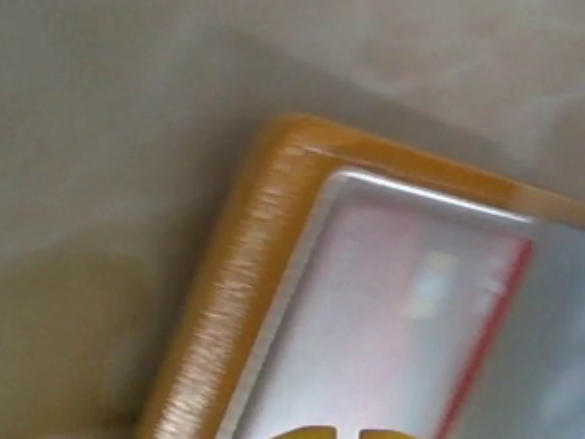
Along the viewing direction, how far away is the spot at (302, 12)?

Approximately 9.1 centimeters

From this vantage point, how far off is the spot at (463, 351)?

Approximately 12.7 centimeters

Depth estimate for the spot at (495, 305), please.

Approximately 12.8 centimeters

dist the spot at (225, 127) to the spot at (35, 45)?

Approximately 2.5 centimeters

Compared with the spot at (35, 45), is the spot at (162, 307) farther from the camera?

Yep

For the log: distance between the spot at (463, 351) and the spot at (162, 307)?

Approximately 5.7 centimeters

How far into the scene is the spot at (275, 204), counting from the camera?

Approximately 9.1 centimeters

